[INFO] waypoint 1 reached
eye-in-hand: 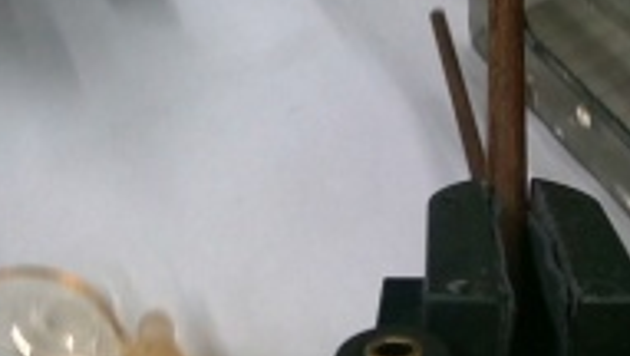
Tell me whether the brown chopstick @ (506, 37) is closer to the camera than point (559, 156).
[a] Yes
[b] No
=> a
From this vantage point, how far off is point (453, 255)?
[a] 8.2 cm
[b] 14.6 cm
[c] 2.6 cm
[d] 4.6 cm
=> a
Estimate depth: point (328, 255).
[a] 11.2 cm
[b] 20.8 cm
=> b
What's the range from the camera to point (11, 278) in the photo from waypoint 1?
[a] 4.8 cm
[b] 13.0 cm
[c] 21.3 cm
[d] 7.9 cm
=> c
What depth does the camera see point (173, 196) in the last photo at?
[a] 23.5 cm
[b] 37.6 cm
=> a
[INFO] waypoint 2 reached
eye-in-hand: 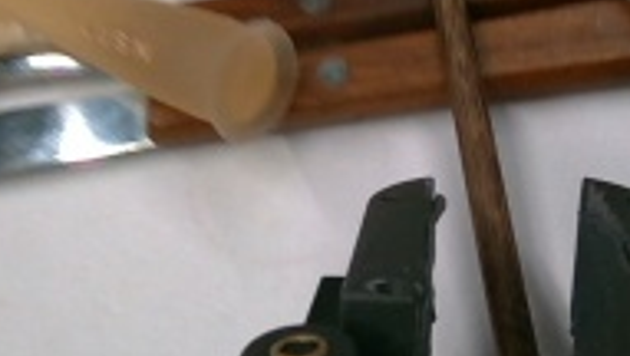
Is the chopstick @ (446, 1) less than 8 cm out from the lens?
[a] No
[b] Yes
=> a
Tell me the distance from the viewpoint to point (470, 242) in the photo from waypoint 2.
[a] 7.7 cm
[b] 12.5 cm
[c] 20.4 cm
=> b
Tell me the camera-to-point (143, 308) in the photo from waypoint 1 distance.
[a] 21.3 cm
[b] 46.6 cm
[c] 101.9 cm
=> a
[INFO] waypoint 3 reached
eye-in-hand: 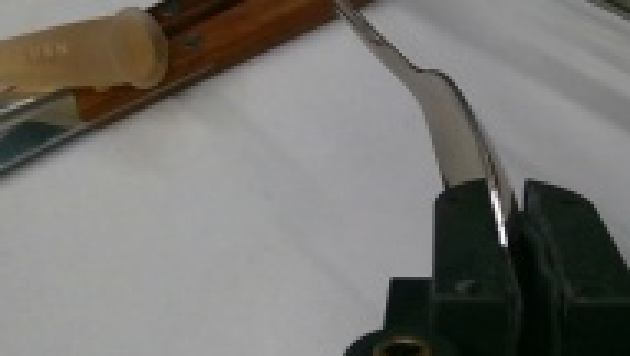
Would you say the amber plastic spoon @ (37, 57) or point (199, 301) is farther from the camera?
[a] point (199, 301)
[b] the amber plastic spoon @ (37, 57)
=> b
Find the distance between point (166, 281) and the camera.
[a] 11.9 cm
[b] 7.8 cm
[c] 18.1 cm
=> c
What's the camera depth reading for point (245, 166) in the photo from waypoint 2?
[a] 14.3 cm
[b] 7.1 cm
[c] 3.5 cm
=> a
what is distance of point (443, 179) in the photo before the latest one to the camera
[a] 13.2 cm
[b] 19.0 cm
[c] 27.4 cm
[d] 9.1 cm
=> a
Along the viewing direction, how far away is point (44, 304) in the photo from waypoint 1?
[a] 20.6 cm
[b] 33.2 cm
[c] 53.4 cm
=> a
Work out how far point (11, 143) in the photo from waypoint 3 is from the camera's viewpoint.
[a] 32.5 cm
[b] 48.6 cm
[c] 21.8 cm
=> c
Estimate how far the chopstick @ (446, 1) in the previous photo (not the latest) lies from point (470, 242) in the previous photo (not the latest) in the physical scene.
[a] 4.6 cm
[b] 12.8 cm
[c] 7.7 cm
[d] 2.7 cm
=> a
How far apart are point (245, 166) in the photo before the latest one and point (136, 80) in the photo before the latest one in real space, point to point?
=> 2.6 cm
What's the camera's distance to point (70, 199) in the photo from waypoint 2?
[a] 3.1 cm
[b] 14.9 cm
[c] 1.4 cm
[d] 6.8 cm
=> b
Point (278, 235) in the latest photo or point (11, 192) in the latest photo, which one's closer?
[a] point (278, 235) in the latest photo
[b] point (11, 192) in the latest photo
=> a
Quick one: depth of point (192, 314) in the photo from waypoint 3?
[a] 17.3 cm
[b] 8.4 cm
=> a
